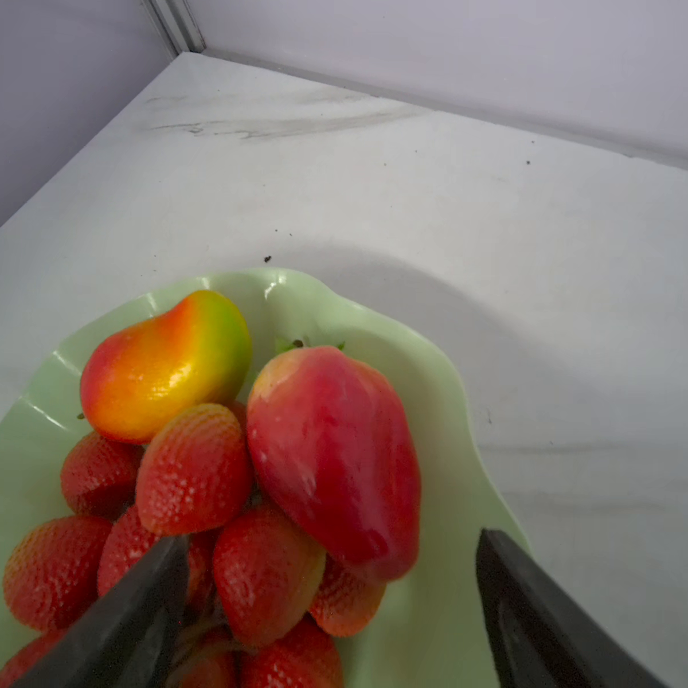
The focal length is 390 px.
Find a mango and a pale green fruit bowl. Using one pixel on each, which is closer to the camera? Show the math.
Mango: at (171, 364), depth: about 14.7 cm
Pale green fruit bowl: at (420, 646), depth: about 12.7 cm
Comparison: 12.7 < 14.7
Closer: pale green fruit bowl
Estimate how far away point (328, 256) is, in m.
0.253
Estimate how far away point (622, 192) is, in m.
0.220
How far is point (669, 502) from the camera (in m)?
0.155
